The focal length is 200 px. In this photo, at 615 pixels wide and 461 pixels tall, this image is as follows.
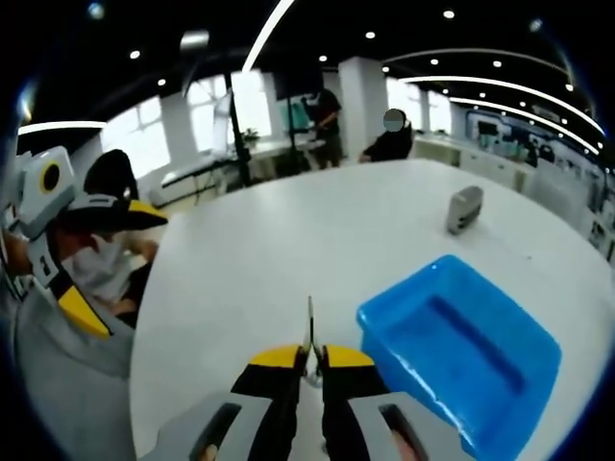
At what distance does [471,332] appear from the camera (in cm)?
13.9

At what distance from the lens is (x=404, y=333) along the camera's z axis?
0.531 ft

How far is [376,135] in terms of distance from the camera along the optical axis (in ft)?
10.659

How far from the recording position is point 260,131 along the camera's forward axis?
351.6cm

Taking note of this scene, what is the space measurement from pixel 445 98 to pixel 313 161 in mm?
5263

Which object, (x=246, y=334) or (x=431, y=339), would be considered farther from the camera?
(x=246, y=334)

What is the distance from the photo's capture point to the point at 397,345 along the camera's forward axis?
15.3 cm

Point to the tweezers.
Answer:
[310,324]

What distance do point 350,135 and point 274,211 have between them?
3712 mm

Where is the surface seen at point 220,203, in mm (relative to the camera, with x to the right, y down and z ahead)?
(-260, -118, 540)

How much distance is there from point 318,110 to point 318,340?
230.2cm

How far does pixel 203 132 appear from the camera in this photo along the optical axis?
3083 mm

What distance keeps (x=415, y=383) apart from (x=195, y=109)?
174.16 inches

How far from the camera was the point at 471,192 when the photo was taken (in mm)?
271

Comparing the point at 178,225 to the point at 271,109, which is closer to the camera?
the point at 178,225

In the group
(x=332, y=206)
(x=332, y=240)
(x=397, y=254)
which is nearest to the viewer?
(x=397, y=254)

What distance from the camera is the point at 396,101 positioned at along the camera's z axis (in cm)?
372.6

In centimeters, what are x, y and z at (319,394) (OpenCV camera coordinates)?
(0.7, 11.8, 12.7)
